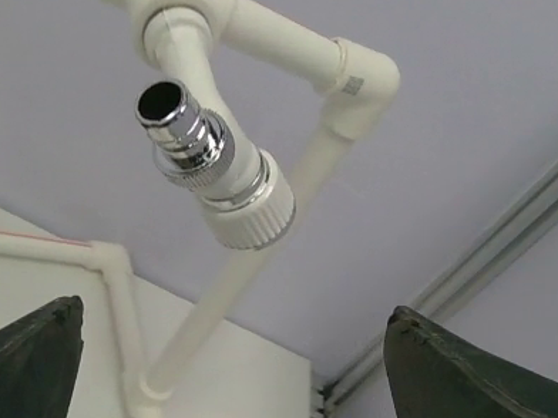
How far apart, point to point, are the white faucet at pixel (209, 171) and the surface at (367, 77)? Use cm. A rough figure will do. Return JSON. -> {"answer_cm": 18}
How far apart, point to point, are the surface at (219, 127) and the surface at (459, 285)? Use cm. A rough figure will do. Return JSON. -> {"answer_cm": 51}
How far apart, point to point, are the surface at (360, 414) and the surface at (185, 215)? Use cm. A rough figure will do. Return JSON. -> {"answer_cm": 33}
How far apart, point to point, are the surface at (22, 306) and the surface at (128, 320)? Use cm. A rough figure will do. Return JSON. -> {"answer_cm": 11}
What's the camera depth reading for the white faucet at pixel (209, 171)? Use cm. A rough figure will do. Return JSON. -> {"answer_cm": 17}
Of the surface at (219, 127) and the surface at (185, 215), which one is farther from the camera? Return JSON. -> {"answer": "surface at (185, 215)"}
